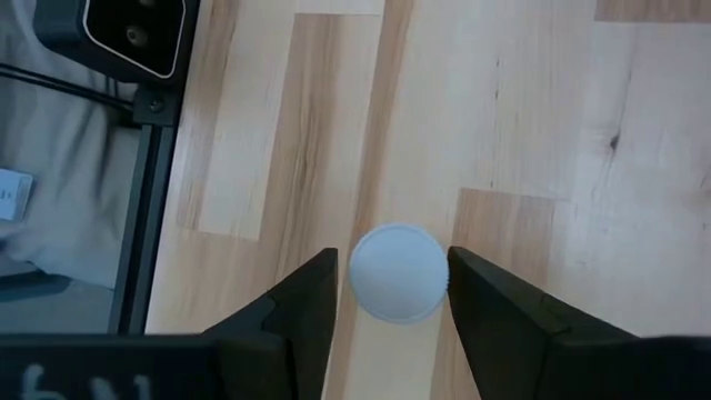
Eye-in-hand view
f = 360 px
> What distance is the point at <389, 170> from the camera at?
Close to 15.9 centimeters.
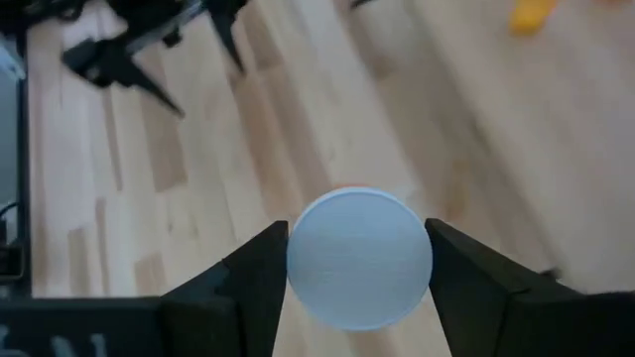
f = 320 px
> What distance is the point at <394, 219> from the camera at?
Close to 9.3 centimeters.
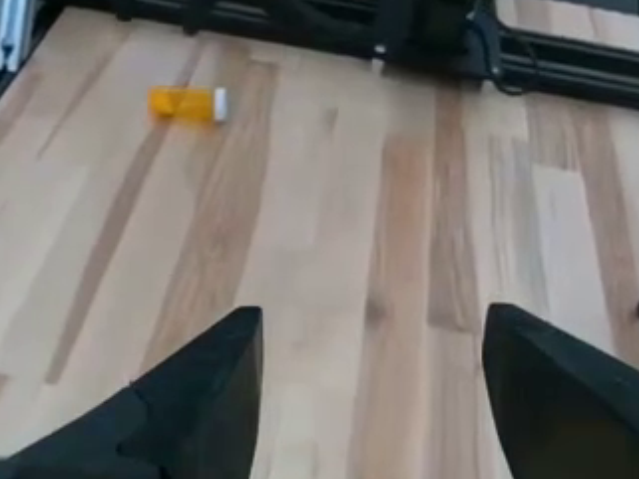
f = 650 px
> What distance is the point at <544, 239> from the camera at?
Close to 50.7 centimeters.
